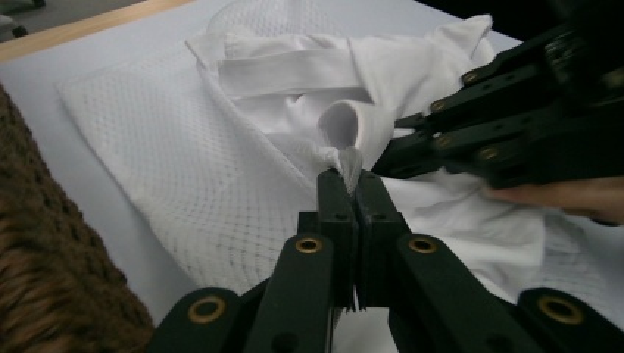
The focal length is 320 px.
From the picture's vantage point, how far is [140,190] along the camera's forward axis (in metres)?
0.21

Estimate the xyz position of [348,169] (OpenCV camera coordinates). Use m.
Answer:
(0.012, -0.002, 0.107)

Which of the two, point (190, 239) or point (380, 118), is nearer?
point (380, 118)

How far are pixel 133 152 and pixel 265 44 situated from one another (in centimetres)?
12.6

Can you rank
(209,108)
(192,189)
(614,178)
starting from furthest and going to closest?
(209,108), (192,189), (614,178)

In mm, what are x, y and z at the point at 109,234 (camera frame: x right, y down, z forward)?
(-124, 36, 195)

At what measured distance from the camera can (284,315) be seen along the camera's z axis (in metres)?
0.05

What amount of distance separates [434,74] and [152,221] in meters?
0.20

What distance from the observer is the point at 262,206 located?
7.87 inches

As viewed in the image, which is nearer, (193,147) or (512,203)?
(512,203)

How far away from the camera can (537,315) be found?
2.13 inches

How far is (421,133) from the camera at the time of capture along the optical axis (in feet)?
0.50

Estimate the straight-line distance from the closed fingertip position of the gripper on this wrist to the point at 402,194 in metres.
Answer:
0.06

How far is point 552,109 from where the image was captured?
127mm

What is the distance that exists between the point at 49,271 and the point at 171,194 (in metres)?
0.16

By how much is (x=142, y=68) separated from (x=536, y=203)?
32.9 cm

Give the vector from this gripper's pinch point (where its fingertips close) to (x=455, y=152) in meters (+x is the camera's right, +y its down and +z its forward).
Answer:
(0.050, -0.018, 0.020)

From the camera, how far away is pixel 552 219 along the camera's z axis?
0.20 metres

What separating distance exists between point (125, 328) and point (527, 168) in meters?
0.17

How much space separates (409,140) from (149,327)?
154 mm

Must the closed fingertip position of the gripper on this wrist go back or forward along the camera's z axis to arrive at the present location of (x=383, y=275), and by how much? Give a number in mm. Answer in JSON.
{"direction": "back", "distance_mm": 36}

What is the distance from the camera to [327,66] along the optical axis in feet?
0.64

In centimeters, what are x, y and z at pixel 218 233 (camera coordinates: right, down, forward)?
(-5.6, 3.4, 19.2)

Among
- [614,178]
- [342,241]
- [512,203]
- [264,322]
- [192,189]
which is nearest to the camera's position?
[264,322]

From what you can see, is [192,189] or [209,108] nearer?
[192,189]

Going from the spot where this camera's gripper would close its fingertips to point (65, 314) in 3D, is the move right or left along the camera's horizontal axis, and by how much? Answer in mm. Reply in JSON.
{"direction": "left", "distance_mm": 53}

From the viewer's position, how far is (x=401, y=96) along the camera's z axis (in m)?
0.19
